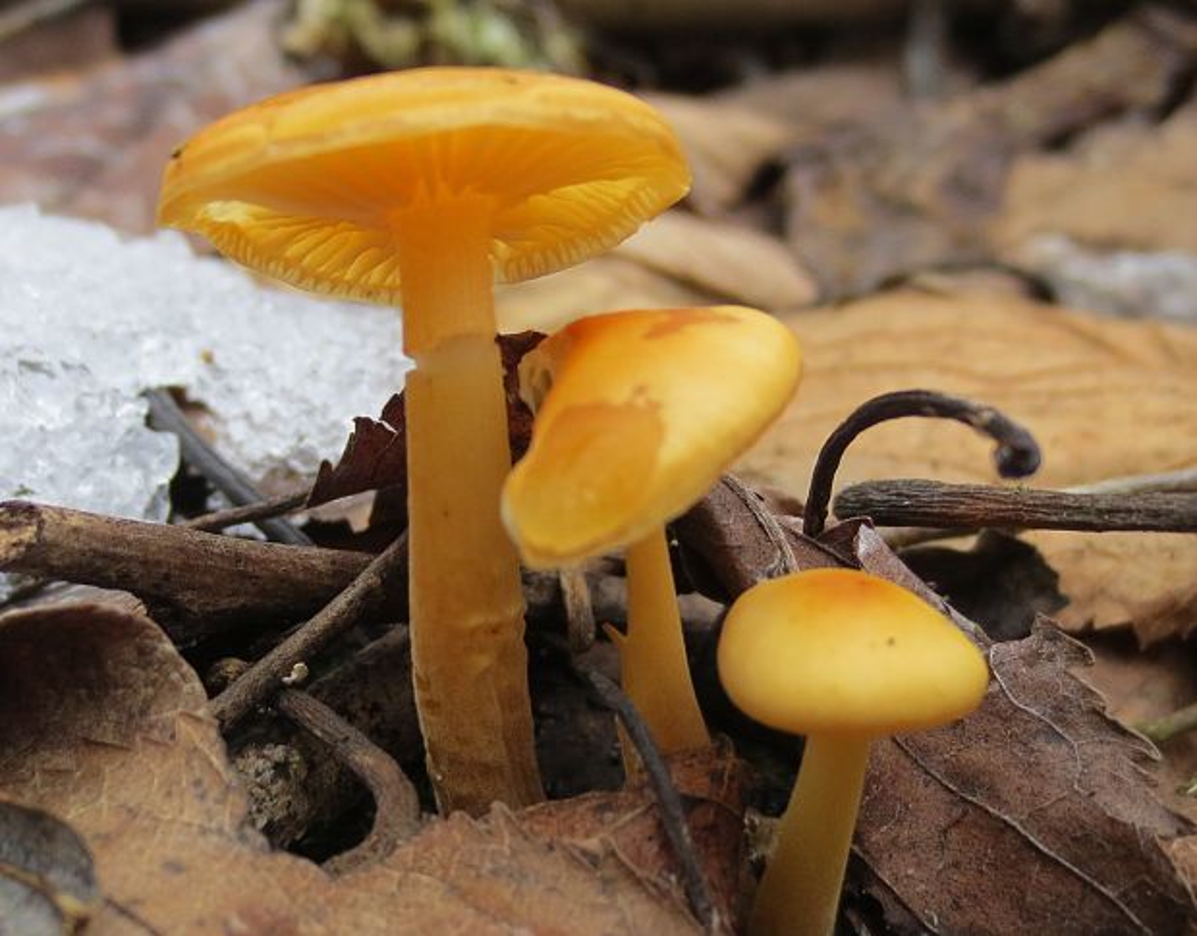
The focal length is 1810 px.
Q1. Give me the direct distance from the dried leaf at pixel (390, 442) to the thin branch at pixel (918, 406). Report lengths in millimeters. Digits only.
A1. 47

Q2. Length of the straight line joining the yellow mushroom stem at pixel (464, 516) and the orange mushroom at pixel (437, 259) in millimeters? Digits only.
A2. 19

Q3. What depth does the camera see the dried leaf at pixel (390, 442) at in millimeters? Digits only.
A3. 154

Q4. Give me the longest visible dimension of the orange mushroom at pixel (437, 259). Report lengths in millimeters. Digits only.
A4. 55

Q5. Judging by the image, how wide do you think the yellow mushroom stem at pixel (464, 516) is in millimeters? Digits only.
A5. 7

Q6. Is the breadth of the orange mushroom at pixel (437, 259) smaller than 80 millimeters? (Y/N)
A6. Y.

